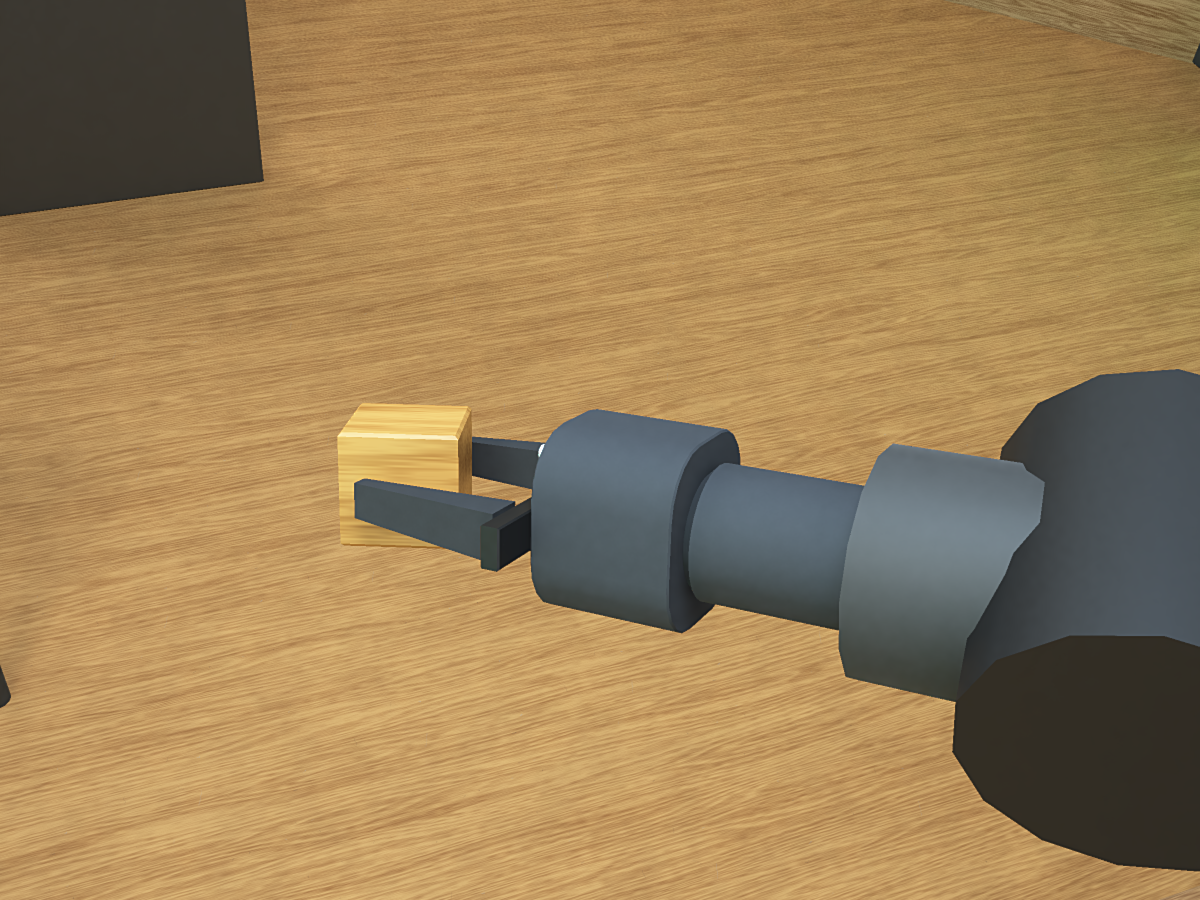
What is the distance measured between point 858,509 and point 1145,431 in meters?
0.07

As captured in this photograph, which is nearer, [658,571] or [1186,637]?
[1186,637]

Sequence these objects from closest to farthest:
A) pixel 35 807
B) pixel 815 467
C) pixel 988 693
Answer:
pixel 988 693, pixel 35 807, pixel 815 467

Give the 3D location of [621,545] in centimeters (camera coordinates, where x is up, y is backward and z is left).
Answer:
(-2.6, -38.7, -0.6)

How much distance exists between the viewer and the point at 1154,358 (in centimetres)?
213.5

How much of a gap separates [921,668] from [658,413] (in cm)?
161.0

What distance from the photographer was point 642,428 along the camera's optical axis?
403 mm

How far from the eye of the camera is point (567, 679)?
1.63m

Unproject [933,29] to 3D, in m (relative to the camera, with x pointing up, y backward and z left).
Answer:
(0.843, -2.830, -0.668)

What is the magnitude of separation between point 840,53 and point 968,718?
2.56m

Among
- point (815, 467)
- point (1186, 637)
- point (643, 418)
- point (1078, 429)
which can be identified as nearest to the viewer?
point (1186, 637)

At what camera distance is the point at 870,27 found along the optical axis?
9.233ft

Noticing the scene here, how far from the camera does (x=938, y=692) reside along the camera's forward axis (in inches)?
14.15

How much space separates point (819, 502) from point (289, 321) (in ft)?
5.73

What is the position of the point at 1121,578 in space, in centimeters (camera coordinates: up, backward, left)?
(-2.8, -31.0, -11.5)

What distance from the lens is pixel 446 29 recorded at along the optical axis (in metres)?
2.67

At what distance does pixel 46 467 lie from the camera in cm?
179.4

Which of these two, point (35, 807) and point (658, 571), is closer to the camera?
point (658, 571)

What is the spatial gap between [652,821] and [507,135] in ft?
4.37

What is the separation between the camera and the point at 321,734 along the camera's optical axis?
1.55 meters

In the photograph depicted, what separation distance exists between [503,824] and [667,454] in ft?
3.85

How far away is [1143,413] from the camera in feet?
1.15
